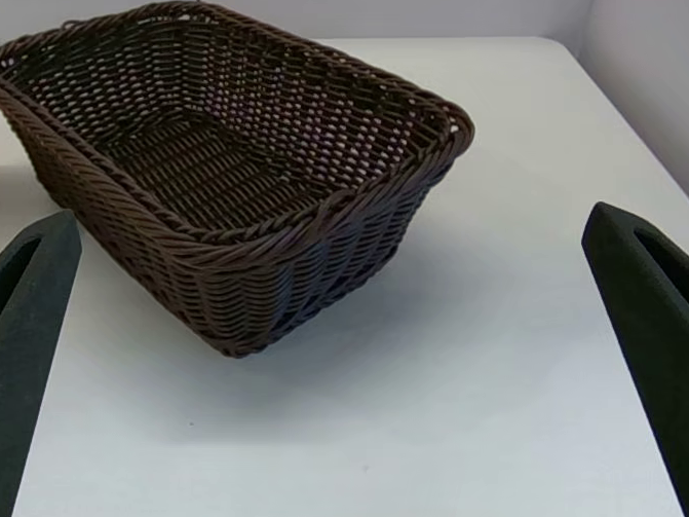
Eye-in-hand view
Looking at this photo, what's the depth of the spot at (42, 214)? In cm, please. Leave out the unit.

45.0

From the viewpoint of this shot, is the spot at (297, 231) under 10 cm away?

no

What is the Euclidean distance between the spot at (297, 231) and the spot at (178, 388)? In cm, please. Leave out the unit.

11.0

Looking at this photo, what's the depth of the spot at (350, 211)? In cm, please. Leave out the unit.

31.2

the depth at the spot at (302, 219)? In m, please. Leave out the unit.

0.298

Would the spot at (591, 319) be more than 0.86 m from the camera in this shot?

no

